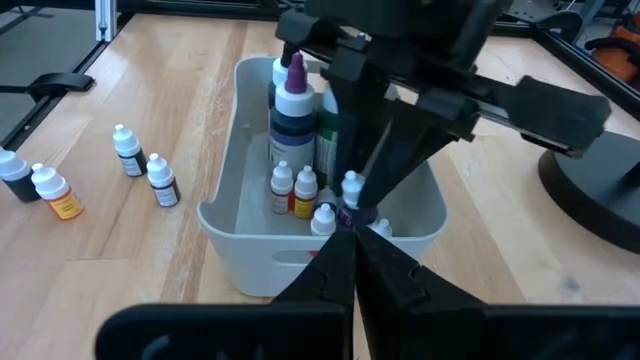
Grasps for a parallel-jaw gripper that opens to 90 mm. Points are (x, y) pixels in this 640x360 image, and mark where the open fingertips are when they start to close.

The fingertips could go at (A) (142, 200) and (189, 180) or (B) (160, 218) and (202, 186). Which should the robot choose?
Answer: A

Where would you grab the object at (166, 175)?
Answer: [[142, 203], [186, 174]]

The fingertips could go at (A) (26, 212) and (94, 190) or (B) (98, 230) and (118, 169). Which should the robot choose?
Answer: A

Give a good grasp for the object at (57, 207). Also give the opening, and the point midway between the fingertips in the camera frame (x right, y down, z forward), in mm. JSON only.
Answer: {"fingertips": [[30, 213], [89, 184]], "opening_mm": 40, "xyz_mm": [-193, 13, 239]}

